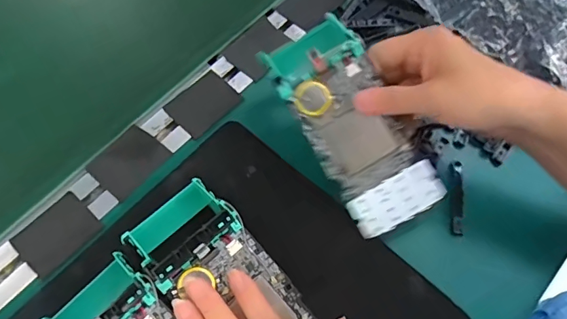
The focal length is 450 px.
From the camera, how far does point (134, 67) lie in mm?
1051

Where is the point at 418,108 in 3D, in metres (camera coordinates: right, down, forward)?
(0.094, -0.035, 0.320)

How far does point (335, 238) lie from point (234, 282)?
3.84 inches

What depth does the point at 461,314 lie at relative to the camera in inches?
13.11

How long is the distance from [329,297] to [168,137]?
193 millimetres

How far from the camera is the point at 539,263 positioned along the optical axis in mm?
378

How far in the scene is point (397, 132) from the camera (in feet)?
1.132

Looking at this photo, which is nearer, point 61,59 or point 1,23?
point 1,23

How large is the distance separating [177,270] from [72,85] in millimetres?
853

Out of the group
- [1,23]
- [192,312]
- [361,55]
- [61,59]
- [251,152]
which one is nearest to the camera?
[192,312]

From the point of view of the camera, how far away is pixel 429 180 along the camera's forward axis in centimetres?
34.2

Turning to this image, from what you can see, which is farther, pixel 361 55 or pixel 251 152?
pixel 251 152

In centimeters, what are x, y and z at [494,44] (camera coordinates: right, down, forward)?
(18.4, -10.0, 39.9)

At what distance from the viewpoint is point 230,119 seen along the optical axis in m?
0.400

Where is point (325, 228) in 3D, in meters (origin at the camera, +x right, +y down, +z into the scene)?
(0.033, 0.055, 0.360)

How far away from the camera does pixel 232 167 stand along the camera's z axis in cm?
37.2

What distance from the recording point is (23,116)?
985 millimetres

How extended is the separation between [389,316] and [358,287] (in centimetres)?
3.1

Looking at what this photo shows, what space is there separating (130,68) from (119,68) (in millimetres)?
25

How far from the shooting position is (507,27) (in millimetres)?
395

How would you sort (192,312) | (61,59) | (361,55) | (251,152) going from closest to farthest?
(192,312) → (361,55) → (251,152) → (61,59)

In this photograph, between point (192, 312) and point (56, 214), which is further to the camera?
point (56, 214)

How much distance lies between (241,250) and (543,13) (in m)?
0.318
